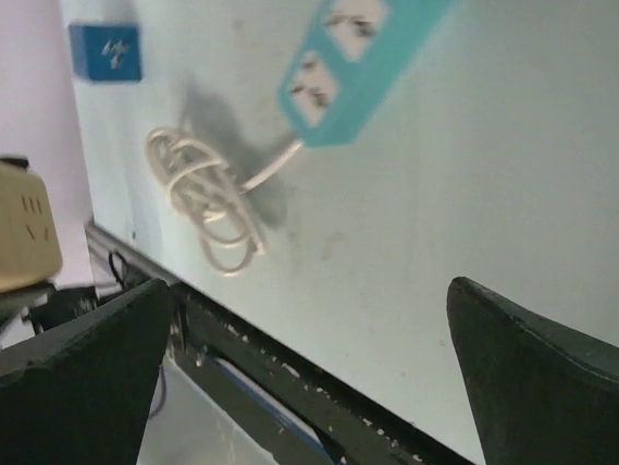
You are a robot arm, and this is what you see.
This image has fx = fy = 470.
Input: Could you check which is nearer to the camera, the spot at 225,133 or the spot at 581,200?
(A) the spot at 581,200 (B) the spot at 225,133
Output: A
Input: Please tell me the depth of the spot at 197,78 as seen from the camera.
(A) 44 cm (B) 30 cm
Output: A
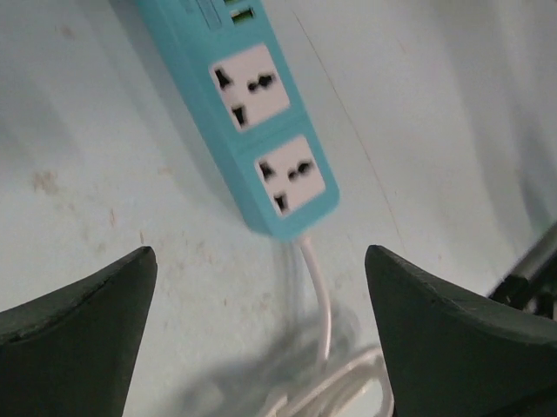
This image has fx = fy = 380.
Input: Could you check which is nearer to the camera, the spot at 396,287 or the spot at 341,313?
(A) the spot at 341,313 (B) the spot at 396,287
Output: B
Input: Please tell me the depth of the spot at 556,247 as seen from the camera.
(A) 38 cm (B) 181 cm (C) 83 cm
Output: A
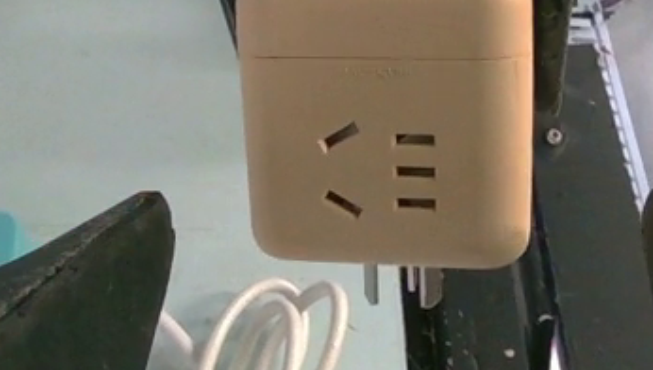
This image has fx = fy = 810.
Input: Could you check which is nearer to the camera, the spot at 248,6 or the spot at 214,59?
(A) the spot at 248,6 (B) the spot at 214,59
Output: A
Input: Please tell me the depth of the spot at 259,365 as seen from the camera.
(A) 9 cm (B) 5 cm (C) 39 cm (D) 19 cm
Output: C
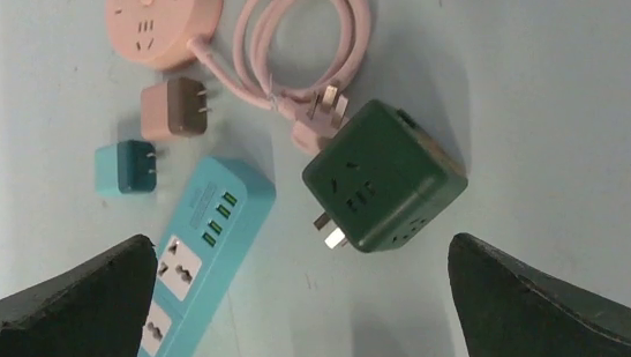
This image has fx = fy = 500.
Input: Could you check which is nearer to the camera, the spot at 389,329 or the spot at 586,106?
(A) the spot at 586,106 (B) the spot at 389,329
Output: A
Input: Please tell me the depth of the spot at 144,292 as seen from the camera.
(A) 8 cm (B) 5 cm (C) 14 cm
Output: C
